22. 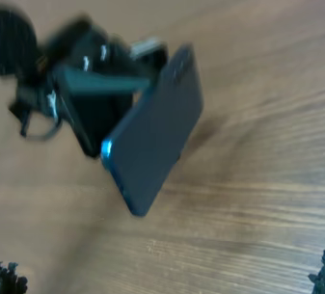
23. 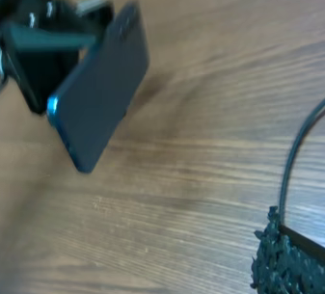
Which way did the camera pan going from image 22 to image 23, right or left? Right.
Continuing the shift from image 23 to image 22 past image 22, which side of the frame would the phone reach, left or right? Right.
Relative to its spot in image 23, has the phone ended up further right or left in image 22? Right.
